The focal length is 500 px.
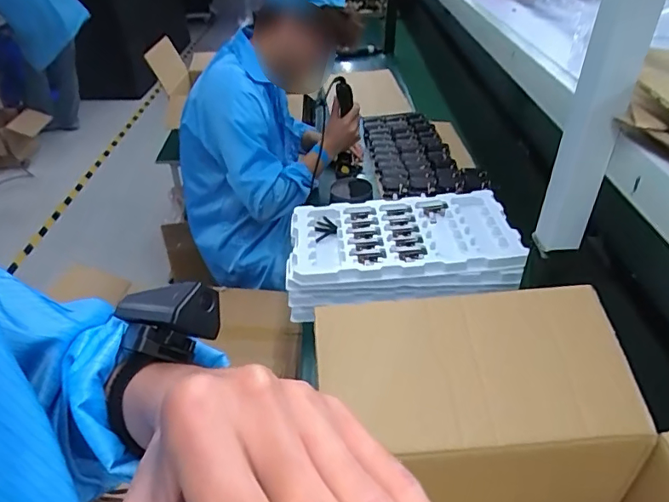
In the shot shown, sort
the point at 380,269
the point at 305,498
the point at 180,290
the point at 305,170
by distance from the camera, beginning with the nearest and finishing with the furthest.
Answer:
the point at 305,498 → the point at 180,290 → the point at 380,269 → the point at 305,170

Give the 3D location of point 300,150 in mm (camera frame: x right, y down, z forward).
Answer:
(-110, -322, 1600)

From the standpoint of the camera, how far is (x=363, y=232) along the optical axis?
101.1cm

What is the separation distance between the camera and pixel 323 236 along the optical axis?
1.024 meters

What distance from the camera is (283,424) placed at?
16.4 centimetres

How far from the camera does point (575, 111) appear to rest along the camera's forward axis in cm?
56.4

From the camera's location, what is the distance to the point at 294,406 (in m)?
0.174

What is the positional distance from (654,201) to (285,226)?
1.006 m

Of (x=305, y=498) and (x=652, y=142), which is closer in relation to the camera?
(x=305, y=498)

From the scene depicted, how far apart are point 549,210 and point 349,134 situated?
806 mm

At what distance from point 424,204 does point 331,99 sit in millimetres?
473

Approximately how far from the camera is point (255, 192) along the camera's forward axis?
133.5 cm

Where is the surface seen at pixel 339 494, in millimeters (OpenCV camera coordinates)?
(1, 75, 154)

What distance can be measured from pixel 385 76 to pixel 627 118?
1772 millimetres

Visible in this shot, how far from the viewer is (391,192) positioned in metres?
1.328

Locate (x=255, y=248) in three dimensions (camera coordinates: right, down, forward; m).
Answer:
(-0.228, -0.009, 1.454)

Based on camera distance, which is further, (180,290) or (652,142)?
(652,142)

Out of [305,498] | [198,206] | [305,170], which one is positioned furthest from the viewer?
[198,206]

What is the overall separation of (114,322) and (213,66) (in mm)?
1191

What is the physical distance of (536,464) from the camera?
1.551ft

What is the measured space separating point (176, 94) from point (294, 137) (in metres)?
0.827

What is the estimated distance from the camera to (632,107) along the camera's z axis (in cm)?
49.3

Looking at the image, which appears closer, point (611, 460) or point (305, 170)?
point (611, 460)
